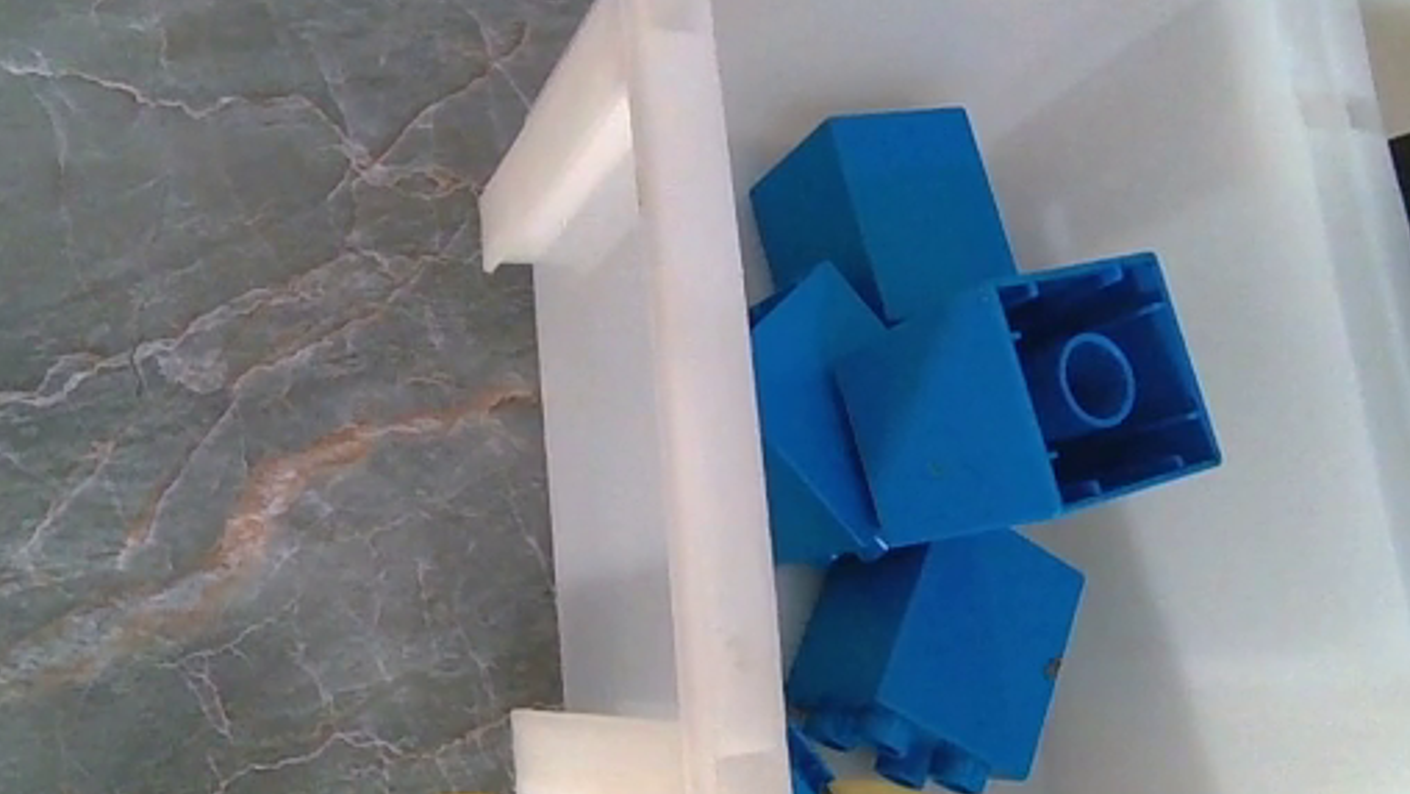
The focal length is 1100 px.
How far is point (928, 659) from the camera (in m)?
0.17
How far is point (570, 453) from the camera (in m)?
0.18
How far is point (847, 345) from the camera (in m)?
0.18
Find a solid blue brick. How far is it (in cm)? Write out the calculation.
Pixel: (886, 198)
Edges: (765, 252), (986, 180)
Apparent span = sqrt((986 - 765)**2 + (252 - 180)**2) = 232 px
True span ~ 4.1 cm
Depth = focal length * true span / apparent span = 1100 * 4.1 / 232 = 19.4 cm
